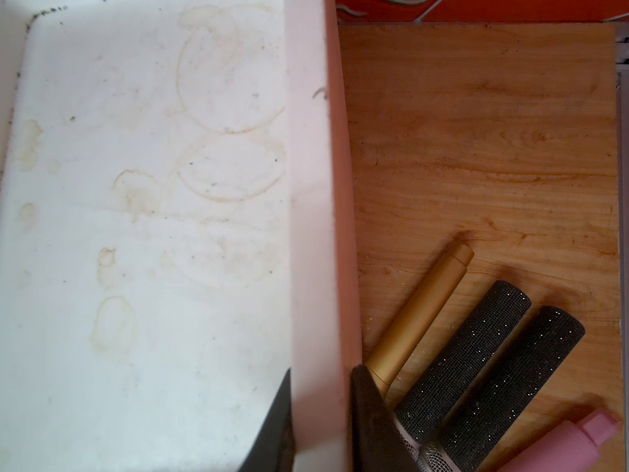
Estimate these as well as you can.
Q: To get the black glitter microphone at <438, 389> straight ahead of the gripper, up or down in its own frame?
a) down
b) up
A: a
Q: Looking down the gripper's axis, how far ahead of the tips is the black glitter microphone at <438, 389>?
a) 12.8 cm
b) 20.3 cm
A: a
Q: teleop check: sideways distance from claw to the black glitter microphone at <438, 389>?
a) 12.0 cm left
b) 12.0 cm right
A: b
